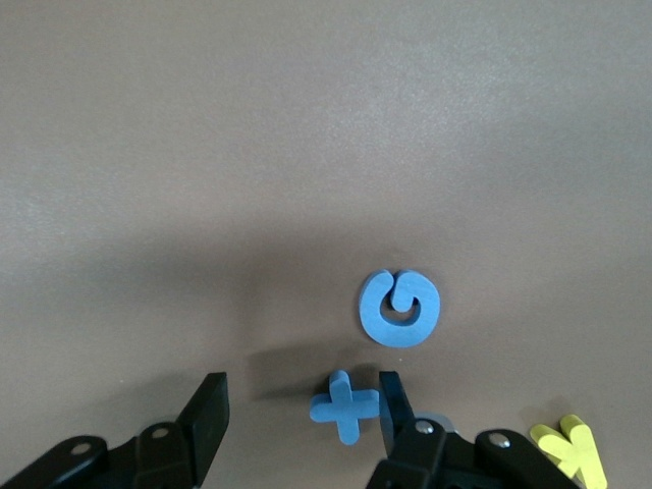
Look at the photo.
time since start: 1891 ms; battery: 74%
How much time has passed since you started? 1891 ms
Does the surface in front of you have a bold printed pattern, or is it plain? It is plain
How far does pixel (299, 154) lie from the point of view of this shot, in m? Round it. Roughly 0.15 m
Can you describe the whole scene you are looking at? A plain greyish surface fills the view, with soft shadows across it. A blue curled piece and a blue plus-shaped piece lie near the gripper's right finger, and a yellow piece is partly hidden at the lower right. Two black gripper fingers reach in from the bottom.
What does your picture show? It shows a few blue and yellow pieces shaped like letters or symbols on a plain grey surface, with two black gripper fingers at the bottom edge.
